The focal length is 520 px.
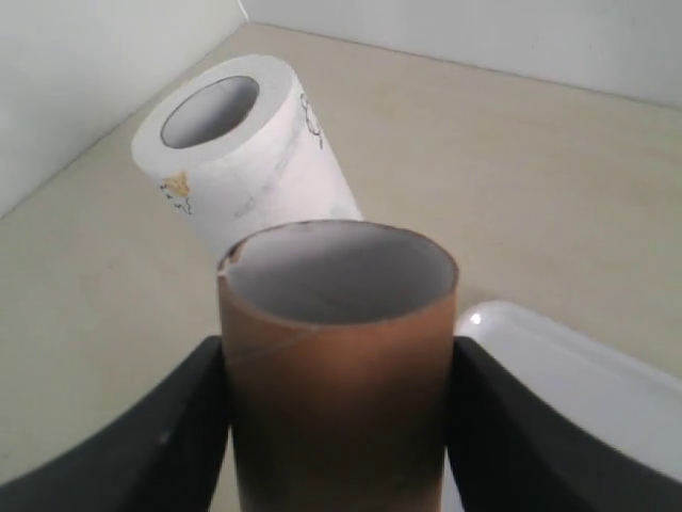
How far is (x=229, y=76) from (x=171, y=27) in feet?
2.168

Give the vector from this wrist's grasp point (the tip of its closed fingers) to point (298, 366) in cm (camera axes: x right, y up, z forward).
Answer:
(-0.6, 1.0, -3.4)

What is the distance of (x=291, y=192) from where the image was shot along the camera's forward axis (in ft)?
0.783

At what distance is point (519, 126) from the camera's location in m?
0.527

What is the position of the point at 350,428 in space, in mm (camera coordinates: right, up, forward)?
(2, -33, 91)

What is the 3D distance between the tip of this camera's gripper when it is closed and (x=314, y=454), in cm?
2.8

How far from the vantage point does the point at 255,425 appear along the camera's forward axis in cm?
9.7

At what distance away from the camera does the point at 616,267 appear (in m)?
0.395

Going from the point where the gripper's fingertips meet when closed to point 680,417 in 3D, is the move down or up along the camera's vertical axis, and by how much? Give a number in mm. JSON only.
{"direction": "down", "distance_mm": 77}

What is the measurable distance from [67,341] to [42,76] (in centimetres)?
40.3

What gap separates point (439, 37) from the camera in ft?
2.050

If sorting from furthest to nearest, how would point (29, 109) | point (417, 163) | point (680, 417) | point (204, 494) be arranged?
1. point (29, 109)
2. point (417, 163)
3. point (680, 417)
4. point (204, 494)

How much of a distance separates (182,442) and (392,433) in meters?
0.036

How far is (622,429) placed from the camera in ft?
1.061

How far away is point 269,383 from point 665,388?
32.5 cm

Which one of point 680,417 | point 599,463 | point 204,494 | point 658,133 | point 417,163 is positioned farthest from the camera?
point 417,163

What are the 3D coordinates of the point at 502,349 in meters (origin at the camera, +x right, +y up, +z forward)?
(0.118, -0.083, 0.382)

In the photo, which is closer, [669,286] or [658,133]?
[669,286]

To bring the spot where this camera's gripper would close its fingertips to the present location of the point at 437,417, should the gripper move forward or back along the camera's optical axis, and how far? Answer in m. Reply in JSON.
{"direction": "back", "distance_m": 0.018}

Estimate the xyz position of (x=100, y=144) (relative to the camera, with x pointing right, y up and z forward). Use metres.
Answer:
(-0.369, 0.139, 0.818)

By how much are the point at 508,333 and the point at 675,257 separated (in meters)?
0.130

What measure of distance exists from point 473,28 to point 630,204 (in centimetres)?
26.5

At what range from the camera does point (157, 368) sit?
1.570ft

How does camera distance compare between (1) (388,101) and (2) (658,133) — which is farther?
(1) (388,101)

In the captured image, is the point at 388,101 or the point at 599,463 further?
the point at 388,101

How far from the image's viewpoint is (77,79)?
2.521 feet

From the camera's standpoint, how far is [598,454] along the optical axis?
74 mm
